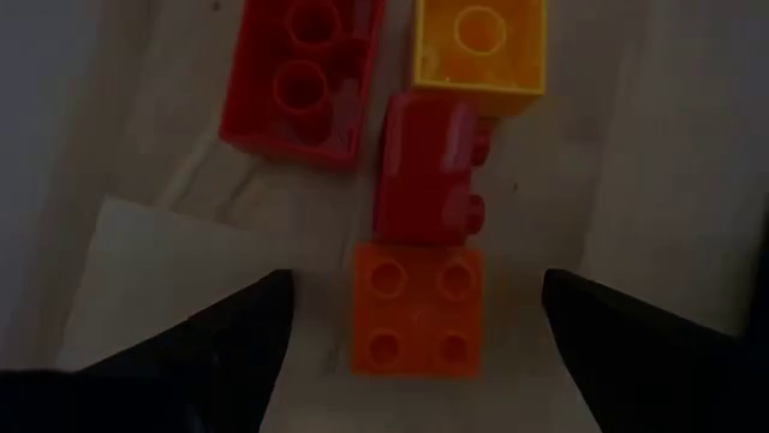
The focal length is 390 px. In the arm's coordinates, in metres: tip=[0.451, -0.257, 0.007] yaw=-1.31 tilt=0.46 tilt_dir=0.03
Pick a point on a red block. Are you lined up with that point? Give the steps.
Red block: at (428, 171)
Spot straight below the gripper: (423, 288)
Gap right in the image ≈ -0.006 m
Gap up in the image ≈ 0.025 m
Image right, in the arm's axes = (cos(yaw), sin(yaw)) = (cos(-1.31), sin(-1.31)) = (0.258, -0.966)
Image up, in the arm's axes = (-sin(yaw), cos(yaw)) = (0.966, 0.258)
Move = gap right * image right + gap up * image up = -0.006 * (0.258, -0.966) + 0.025 * (0.966, 0.258) = (0.023, 0.012) m
New position = tip + move = (0.451, -0.257) + (0.023, 0.012) = (0.474, -0.245) m
Length of the move = sqrt(0.023^2 + 0.012^2) = 0.026 m
Lined up (within 0.02 m)? 0.026 >= 0.02, so no
